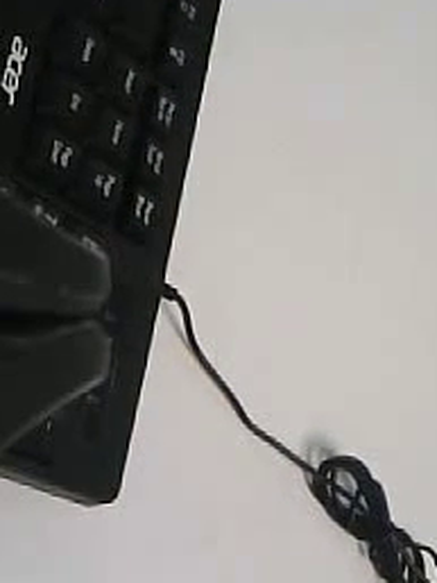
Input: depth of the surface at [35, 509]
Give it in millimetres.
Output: 357 mm.
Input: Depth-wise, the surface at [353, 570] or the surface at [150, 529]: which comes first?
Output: The surface at [150, 529].
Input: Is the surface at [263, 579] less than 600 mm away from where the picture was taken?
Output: Yes.
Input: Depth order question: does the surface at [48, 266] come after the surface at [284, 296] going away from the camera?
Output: No.
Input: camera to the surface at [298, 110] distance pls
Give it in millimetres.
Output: 495 mm.
